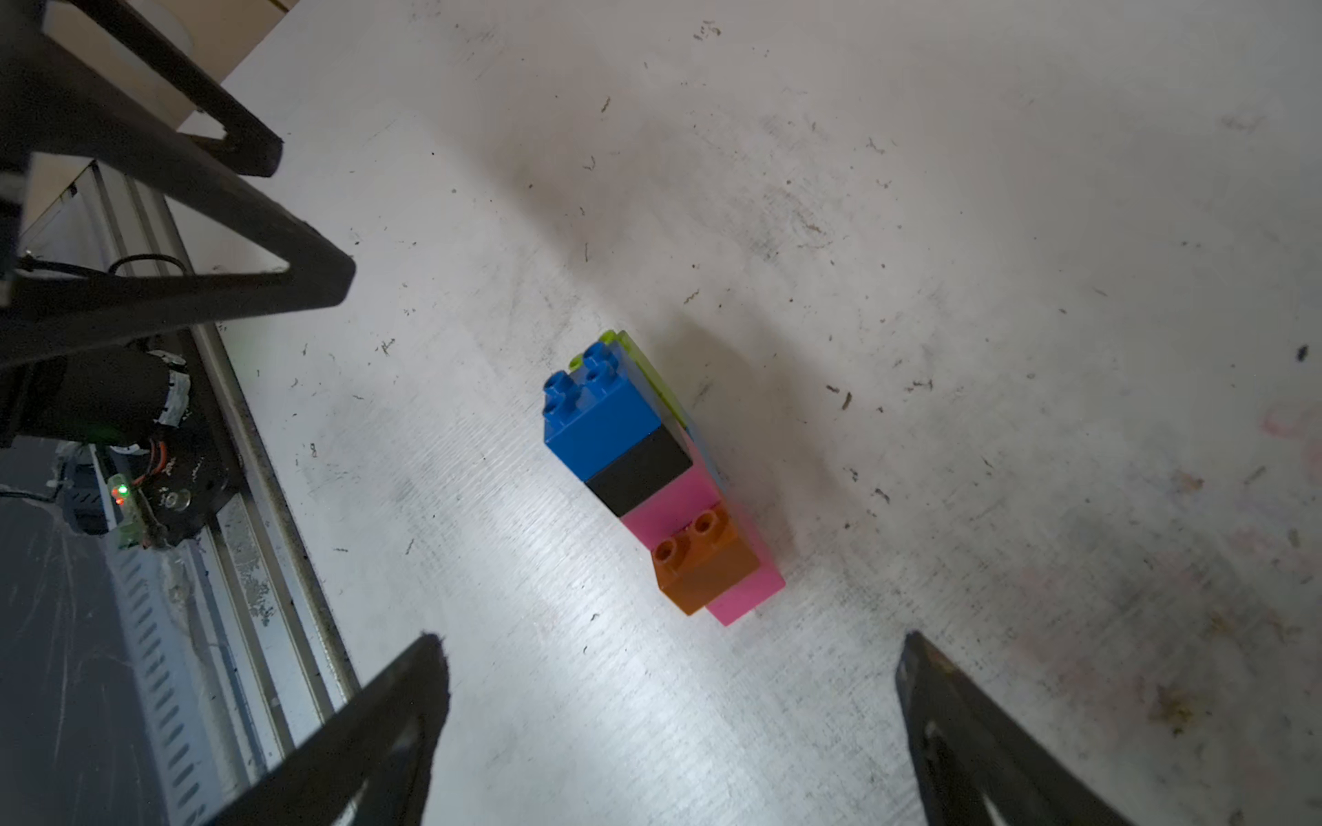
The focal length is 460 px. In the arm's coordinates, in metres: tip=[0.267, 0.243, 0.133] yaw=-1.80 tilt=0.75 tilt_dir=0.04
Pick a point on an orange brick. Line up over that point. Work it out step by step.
Orange brick: at (704, 557)
Going straight down, the gripper lands at: (731, 604)
Gap right in the image ≈ -0.004 m
Gap up in the image ≈ 0.019 m
Image right, in the arm's axes = (cos(yaw), sin(yaw)) = (cos(-1.80), sin(-1.80)) = (-0.227, -0.974)
Image up, in the arm's axes = (-sin(yaw), cos(yaw)) = (0.974, -0.227)
Move = gap right × image right + gap up × image up = -0.004 × (-0.227, -0.974) + 0.019 × (0.974, -0.227) = (0.019, 0.000) m
New position = tip + move = (0.267, 0.243) + (0.019, 0.000) = (0.286, 0.243) m
Length of the move = √(0.019² + 0.000²) = 0.019 m
Lined up before moving (within 0.02 m)? 0.019 < 0.02, so yes
